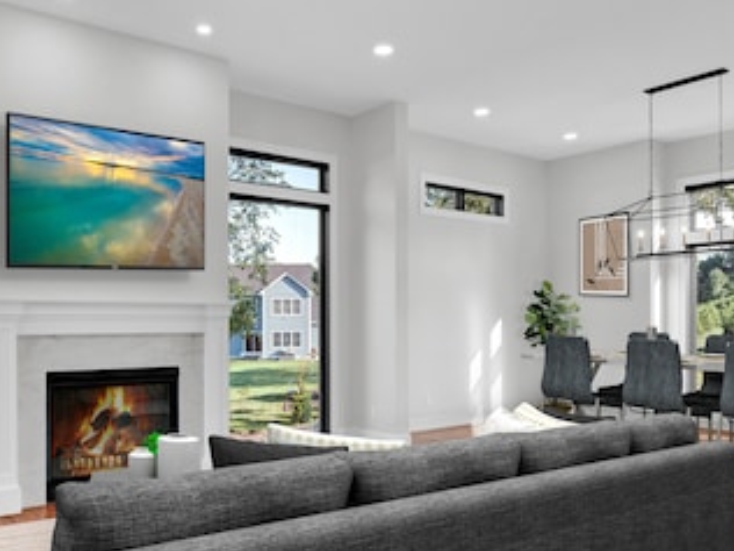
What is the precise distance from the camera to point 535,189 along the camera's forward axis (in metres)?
8.69

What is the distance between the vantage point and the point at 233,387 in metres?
5.94

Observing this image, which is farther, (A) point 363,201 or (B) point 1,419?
(A) point 363,201

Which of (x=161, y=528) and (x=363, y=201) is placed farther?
(x=363, y=201)

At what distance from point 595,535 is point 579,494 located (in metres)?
0.14

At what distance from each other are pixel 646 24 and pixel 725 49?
2.84ft

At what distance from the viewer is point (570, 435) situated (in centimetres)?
226

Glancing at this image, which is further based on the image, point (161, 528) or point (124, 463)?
point (124, 463)

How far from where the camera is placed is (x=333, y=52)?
5.20m

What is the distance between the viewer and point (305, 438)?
7.08 feet

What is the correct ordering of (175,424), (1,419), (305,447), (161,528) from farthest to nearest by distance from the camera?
(175,424) → (1,419) → (305,447) → (161,528)

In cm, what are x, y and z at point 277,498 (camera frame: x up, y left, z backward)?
(-50, 20, -156)

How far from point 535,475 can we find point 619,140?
21.7ft

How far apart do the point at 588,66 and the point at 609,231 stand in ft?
9.64

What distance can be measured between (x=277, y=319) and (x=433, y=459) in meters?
4.47

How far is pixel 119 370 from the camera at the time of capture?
462cm

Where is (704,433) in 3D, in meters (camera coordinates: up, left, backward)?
(-1.55, -3.26, -7.12)

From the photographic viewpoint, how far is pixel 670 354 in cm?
546

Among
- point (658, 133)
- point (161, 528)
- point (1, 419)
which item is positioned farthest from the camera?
point (658, 133)

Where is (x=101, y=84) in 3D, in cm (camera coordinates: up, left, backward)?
(122, 172, -458)

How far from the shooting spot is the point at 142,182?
4652 millimetres

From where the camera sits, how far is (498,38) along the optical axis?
5039 mm

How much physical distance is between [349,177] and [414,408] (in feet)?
7.78
